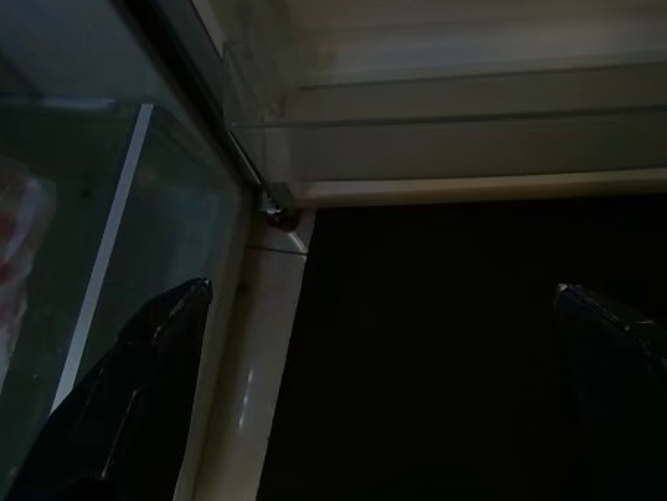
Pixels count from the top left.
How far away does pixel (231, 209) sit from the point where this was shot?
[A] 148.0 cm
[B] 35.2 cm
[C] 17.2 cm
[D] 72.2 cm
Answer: [D] 72.2 cm
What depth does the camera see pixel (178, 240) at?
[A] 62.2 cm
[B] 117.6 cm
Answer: [A] 62.2 cm
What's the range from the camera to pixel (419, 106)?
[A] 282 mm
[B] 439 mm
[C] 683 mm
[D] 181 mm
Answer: [B] 439 mm
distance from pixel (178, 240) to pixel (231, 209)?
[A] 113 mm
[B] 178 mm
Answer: [A] 113 mm
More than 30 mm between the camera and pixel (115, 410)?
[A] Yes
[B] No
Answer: [A] Yes
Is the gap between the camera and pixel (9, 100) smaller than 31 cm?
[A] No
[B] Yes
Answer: [A] No
